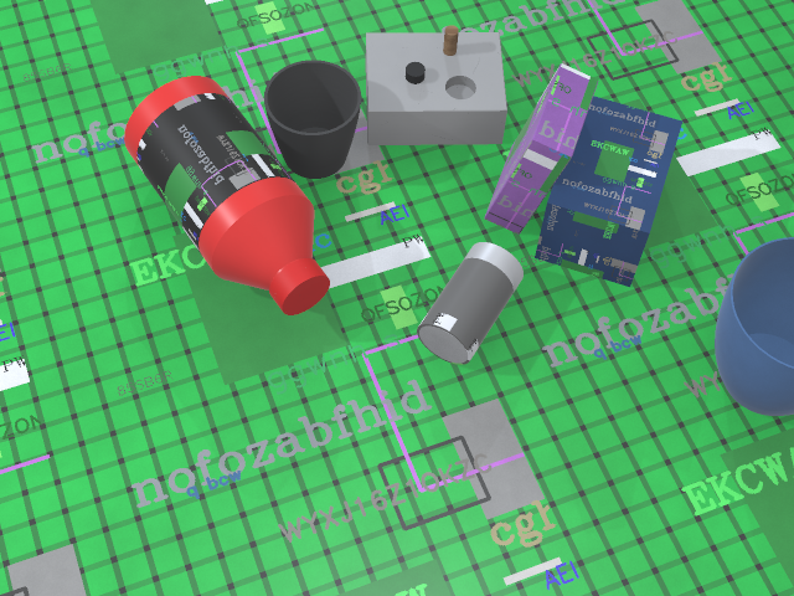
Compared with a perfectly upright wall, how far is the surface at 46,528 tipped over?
90 deg
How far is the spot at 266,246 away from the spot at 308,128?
129mm
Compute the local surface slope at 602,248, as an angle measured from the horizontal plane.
90 deg
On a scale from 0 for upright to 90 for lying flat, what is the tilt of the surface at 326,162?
11 deg
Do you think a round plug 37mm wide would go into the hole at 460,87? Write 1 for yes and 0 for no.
0
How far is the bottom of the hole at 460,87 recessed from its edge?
8mm
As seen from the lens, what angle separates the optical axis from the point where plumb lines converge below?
31 deg
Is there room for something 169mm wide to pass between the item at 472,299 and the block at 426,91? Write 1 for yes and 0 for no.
0
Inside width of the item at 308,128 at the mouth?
51mm
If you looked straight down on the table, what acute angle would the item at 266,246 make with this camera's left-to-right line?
56 deg
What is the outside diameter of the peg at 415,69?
12mm
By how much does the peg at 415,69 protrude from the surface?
7mm
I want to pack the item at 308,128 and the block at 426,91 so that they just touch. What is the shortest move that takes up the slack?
7mm
